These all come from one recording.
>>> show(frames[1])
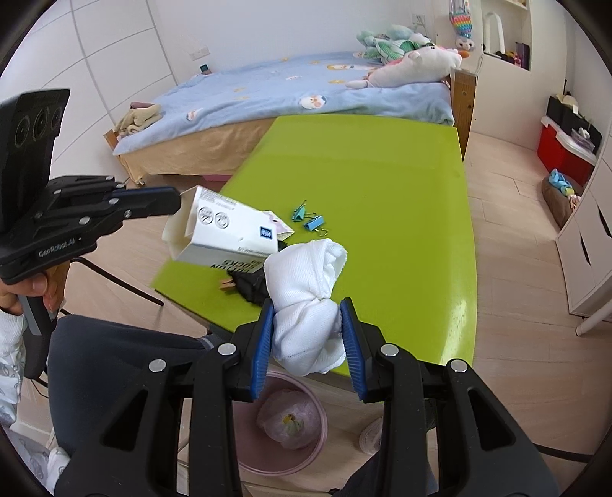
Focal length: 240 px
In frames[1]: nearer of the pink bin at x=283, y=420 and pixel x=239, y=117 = pink bin at x=283, y=420
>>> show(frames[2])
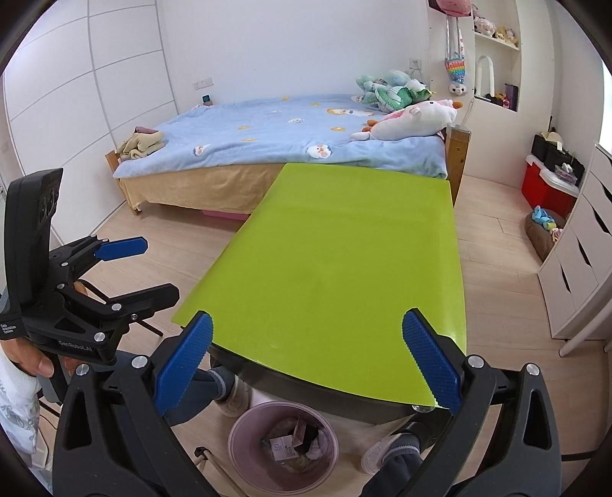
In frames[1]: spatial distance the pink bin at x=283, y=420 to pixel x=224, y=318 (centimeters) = 38.8
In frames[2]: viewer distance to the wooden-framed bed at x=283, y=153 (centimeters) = 73.6
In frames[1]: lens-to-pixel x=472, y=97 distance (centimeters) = 37.5
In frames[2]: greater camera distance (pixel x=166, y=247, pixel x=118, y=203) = pixel x=118, y=203
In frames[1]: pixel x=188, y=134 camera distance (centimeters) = 82.5
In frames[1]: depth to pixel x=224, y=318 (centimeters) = 26.4
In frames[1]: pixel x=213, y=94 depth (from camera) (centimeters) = 109.9
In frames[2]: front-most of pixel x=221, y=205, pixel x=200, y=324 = pixel x=200, y=324
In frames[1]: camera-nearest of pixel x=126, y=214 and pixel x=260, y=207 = pixel x=126, y=214
